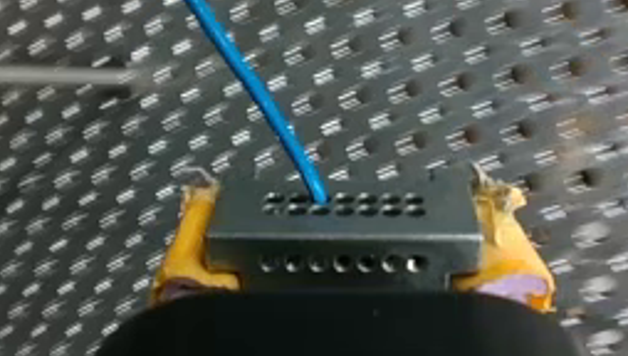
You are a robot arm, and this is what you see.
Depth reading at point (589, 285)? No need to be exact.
About 27 cm.
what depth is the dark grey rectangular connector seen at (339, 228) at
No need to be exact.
About 11 cm.
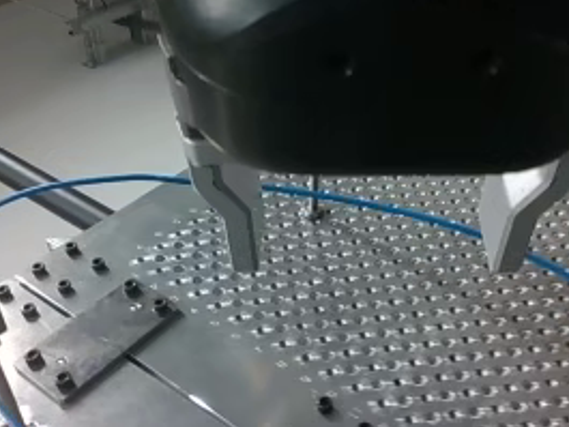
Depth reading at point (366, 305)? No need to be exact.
About 48 cm.
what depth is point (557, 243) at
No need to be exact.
About 53 cm.
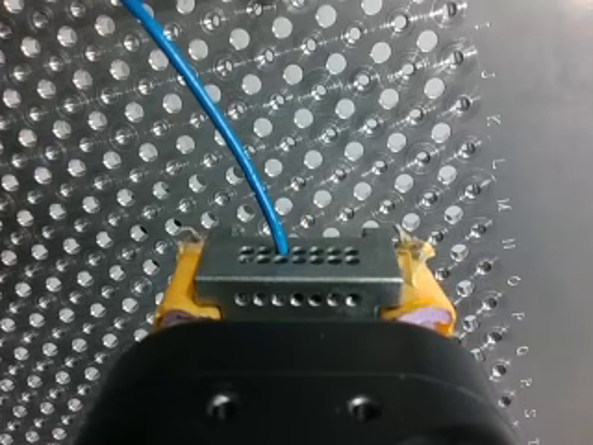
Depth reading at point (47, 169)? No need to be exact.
About 29 cm.
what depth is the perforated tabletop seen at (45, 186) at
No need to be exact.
About 29 cm.
